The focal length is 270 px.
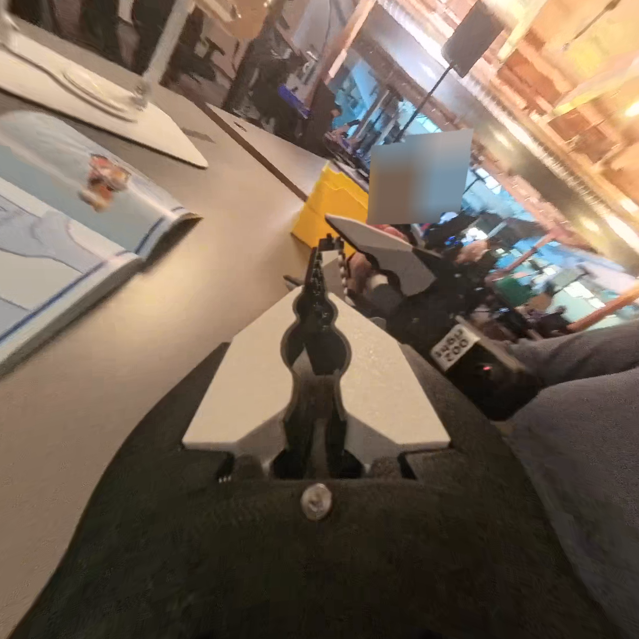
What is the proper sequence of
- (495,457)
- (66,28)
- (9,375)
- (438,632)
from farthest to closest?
(66,28) → (9,375) → (495,457) → (438,632)

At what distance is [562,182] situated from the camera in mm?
4626

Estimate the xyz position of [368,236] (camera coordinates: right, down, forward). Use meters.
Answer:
(0.030, -0.050, 0.164)

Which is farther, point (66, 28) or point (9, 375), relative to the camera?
point (66, 28)

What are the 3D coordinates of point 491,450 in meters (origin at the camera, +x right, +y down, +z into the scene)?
(0.040, 0.031, 0.063)

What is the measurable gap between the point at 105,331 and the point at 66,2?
4958 millimetres

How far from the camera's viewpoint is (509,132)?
4.65 meters

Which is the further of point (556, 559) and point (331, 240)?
point (331, 240)

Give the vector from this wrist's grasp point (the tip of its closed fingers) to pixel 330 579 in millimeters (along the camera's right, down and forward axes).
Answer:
(2, 55, -111)

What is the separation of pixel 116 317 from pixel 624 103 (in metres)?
6.12

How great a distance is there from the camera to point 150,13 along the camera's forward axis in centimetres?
174.2

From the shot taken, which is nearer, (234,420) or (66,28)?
(234,420)

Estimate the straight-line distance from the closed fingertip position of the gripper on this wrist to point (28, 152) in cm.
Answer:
19.9

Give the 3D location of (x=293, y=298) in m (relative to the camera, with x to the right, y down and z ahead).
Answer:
(-0.012, -0.010, 0.121)

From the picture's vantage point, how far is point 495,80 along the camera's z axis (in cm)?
444.5

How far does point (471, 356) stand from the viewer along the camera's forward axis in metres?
0.21

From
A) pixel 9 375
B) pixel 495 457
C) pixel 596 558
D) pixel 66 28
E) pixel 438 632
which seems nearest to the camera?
pixel 438 632

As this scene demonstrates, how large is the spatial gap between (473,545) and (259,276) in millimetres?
268

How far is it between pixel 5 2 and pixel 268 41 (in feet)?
9.05

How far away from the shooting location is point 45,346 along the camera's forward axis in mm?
125

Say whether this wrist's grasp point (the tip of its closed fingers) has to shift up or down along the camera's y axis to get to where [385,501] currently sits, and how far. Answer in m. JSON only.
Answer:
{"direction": "down", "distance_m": 0.049}

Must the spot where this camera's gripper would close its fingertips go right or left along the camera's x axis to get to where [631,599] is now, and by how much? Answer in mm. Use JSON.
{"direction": "right", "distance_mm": 178}

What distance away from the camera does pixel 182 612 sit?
0.126 feet

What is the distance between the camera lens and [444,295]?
0.709 ft

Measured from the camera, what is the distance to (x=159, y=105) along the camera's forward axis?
44.9 cm

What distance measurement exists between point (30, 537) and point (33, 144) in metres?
0.21

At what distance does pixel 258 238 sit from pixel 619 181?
668.6 centimetres
